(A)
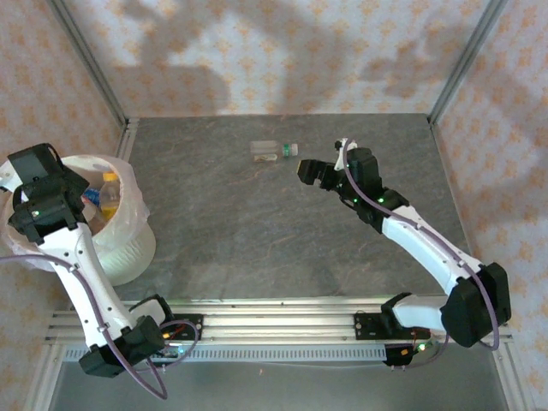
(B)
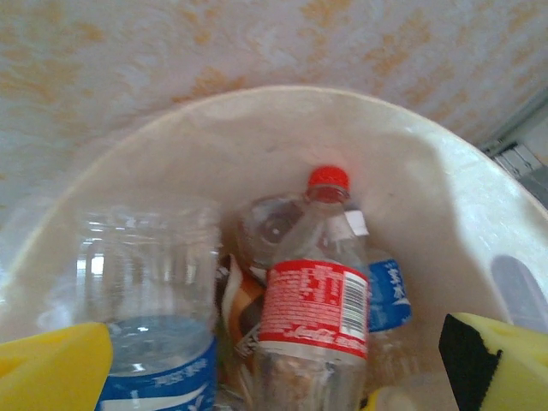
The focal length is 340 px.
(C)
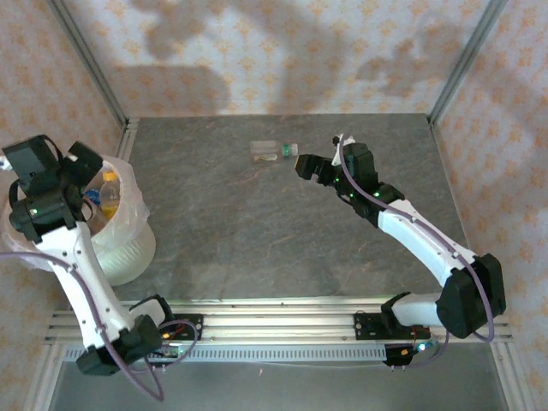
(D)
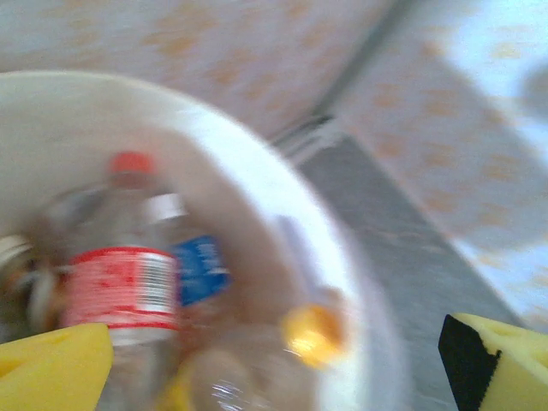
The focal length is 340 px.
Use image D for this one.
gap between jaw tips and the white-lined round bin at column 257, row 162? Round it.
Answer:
14 cm
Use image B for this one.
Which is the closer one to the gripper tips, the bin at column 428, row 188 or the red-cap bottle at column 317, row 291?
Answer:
the red-cap bottle
